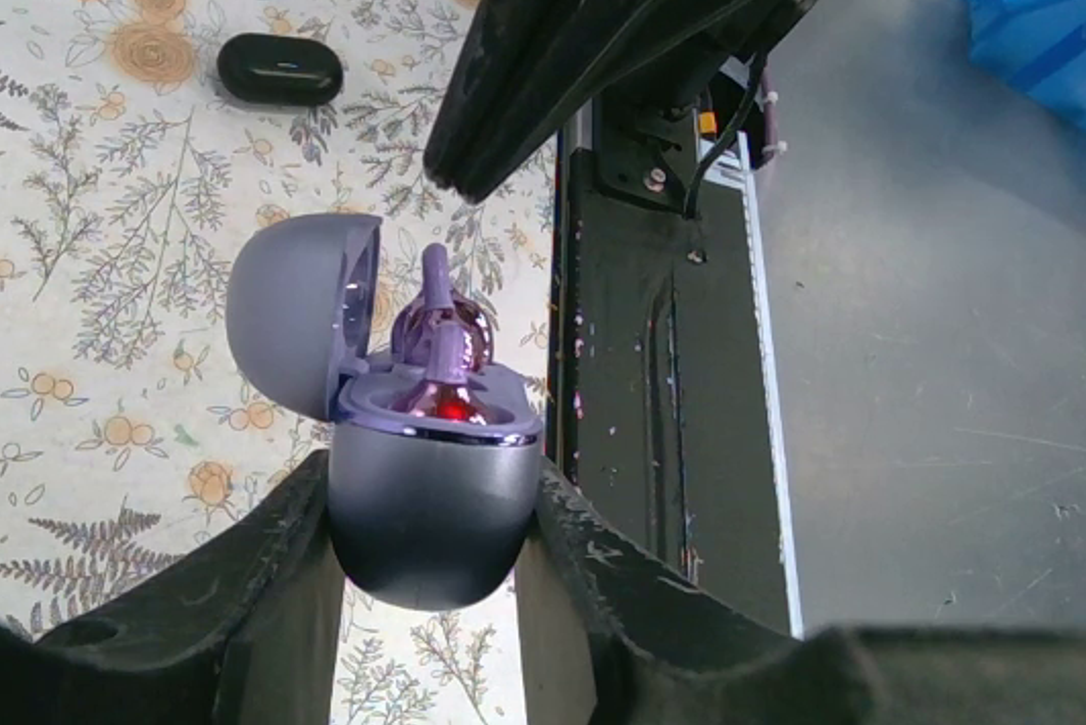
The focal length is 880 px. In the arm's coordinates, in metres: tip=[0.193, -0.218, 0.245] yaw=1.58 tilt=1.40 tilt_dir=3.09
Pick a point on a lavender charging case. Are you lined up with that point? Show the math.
Lavender charging case: pixel (433, 480)
Spot straight below the gripper: (428, 473)
Gap right in the picture ~ -0.012 m
Gap up in the picture ~ -0.018 m
Picture right, in the arm's axes = (cos(yaw), sin(yaw)) = (cos(1.58), sin(1.58)) = (-0.009, 1.000)
Picture up, in the arm's axes = (-sin(yaw), cos(yaw)) = (-1.000, -0.009)
Move = gap right * picture right + gap up * picture up = -0.012 * (-0.009, 1.000) + (-0.018) * (-1.000, -0.009) = (0.018, -0.012) m
New position = tip + move = (0.193, -0.218) + (0.018, -0.012) = (0.211, -0.230) m
Length of the move = sqrt(0.018**2 + (-0.012)**2) = 0.022 m
Lined up (within 0.02 m)? 0.022 >= 0.02, so no
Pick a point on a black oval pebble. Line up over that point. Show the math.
Black oval pebble: pixel (276, 68)
Spot straight below the gripper: (428, 473)
Gap right in the picture ~ -0.021 m
Gap up in the picture ~ 0.301 m
Picture right, in the arm's axes = (cos(yaw), sin(yaw)) = (cos(1.58), sin(1.58)) = (-0.009, 1.000)
Picture up, in the arm's axes = (-sin(yaw), cos(yaw)) = (-1.000, -0.009)
Move = gap right * picture right + gap up * picture up = -0.021 * (-0.009, 1.000) + 0.301 * (-1.000, -0.009) = (-0.301, -0.024) m
New position = tip + move = (0.193, -0.218) + (-0.301, -0.024) = (-0.108, -0.242) m
Length of the move = sqrt((-0.301)**2 + (-0.024)**2) = 0.302 m
Lined up to begin with (within 0.02 m)? 0.302 >= 0.02, so no
